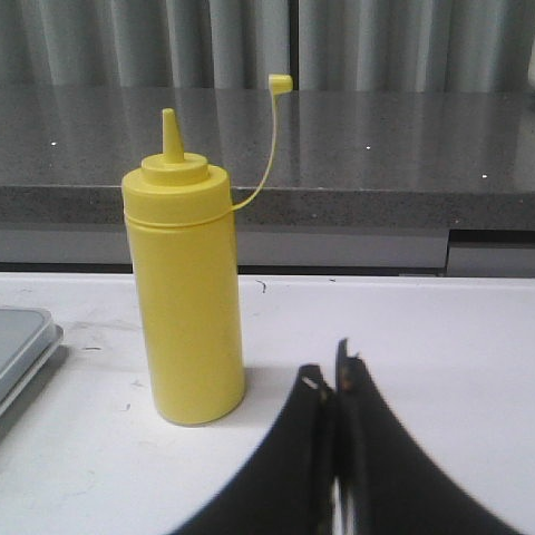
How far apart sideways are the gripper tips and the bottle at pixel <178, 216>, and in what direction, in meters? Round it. left by 0.08 m
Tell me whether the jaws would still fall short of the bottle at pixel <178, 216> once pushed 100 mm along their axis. yes
